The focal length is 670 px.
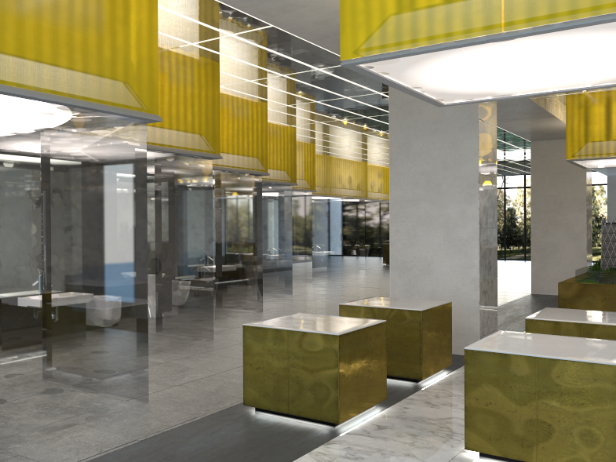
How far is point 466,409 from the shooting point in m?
7.63

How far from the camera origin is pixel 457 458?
25.1 ft

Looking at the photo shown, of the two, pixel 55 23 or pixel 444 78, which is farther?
pixel 444 78

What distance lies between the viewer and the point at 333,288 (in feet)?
89.9

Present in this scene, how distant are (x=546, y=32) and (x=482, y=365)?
325 cm

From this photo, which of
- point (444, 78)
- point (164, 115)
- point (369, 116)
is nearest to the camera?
point (444, 78)

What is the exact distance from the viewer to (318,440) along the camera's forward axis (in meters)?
7.88

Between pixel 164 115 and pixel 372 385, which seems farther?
pixel 164 115

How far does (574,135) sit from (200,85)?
11272mm

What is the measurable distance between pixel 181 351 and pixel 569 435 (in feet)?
24.1

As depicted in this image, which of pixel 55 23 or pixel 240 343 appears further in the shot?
pixel 240 343

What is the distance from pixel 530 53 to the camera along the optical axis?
7695 mm

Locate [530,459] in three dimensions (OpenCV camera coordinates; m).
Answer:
(2.05, 2.22, 7.39)

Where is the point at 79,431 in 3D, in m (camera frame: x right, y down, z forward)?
(-2.62, 2.36, 7.48)

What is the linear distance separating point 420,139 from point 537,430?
768 centimetres

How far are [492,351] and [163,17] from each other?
7143 mm

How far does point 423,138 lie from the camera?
1407 centimetres

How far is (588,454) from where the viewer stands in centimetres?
719

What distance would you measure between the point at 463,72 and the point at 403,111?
229 inches

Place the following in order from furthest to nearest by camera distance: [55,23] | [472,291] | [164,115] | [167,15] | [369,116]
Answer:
[369,116] → [472,291] → [164,115] → [167,15] → [55,23]

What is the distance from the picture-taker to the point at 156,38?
8940 millimetres

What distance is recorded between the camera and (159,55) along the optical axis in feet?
40.8

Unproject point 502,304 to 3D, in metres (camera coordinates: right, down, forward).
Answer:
(5.63, 2.25, 22.90)
